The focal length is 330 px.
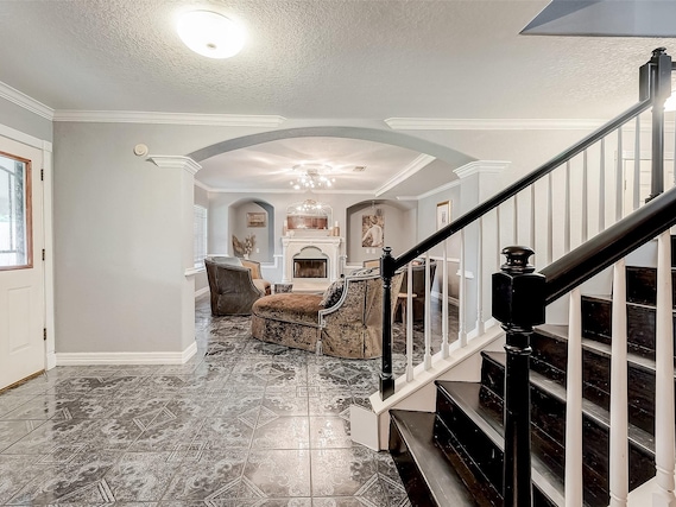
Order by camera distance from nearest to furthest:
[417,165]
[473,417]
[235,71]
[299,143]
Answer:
[473,417] < [235,71] < [299,143] < [417,165]

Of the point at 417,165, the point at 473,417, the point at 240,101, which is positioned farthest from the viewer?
the point at 417,165

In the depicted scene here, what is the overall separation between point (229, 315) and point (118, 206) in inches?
103

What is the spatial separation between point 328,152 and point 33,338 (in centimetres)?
375

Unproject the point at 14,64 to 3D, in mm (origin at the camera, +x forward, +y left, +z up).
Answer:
(2134, 2140, 1251)

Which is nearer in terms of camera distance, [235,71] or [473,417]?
[473,417]

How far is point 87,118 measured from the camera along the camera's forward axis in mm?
2910

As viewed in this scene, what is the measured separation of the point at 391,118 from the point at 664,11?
1.79 m

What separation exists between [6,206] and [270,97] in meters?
2.24

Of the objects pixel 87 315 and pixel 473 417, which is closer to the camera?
pixel 473 417

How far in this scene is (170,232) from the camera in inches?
120

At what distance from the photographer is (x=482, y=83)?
95.5 inches

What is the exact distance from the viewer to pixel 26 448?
1815 millimetres

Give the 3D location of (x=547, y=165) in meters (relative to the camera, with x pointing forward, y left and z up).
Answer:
(1.82, -1.15, 0.48)

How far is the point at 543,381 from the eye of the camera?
4.96ft

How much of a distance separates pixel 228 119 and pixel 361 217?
606 centimetres

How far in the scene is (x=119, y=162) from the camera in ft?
9.78

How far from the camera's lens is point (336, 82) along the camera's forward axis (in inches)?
94.6

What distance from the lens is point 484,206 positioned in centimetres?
183

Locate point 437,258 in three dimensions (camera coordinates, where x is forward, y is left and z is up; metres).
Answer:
(7.09, -2.14, -0.10)

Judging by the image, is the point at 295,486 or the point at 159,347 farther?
the point at 159,347

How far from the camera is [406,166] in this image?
532 centimetres

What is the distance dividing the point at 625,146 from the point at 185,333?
4.40 meters
